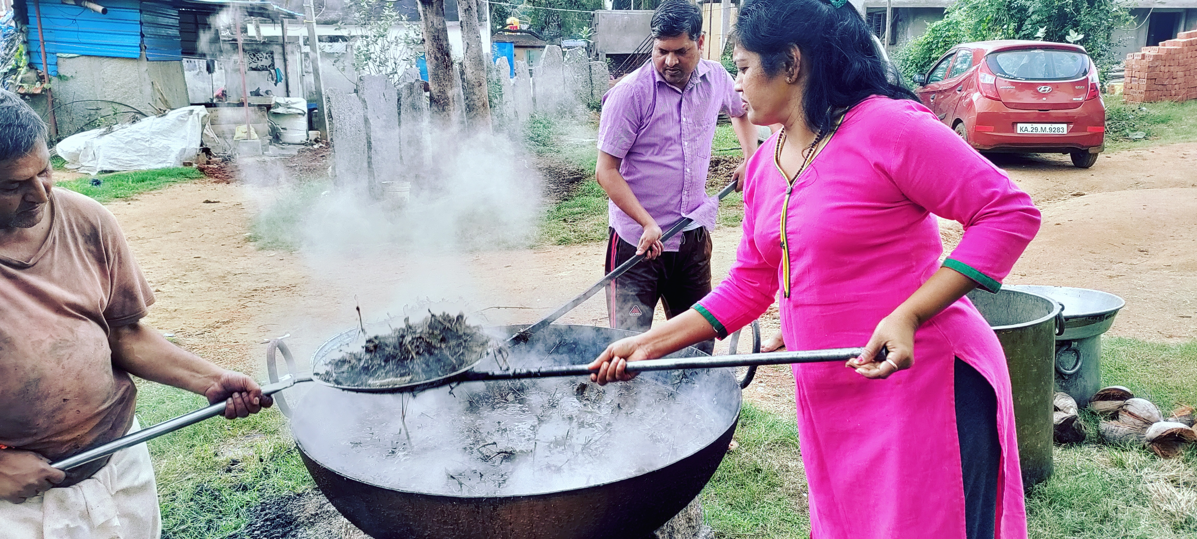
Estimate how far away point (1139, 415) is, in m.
3.639
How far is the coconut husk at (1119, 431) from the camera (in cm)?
360.5
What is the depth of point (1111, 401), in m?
3.838
